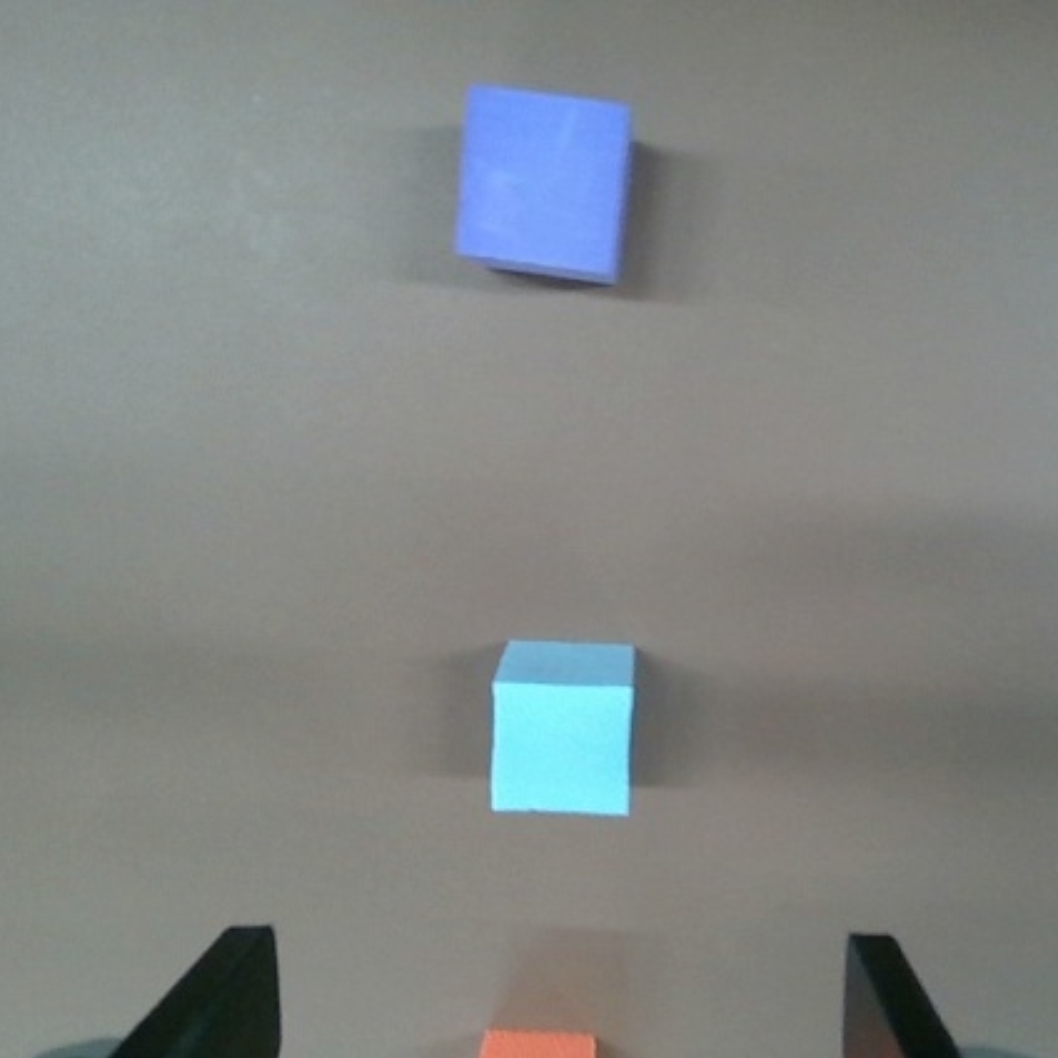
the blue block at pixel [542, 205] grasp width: 6.2 cm
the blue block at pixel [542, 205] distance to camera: 36.3 cm
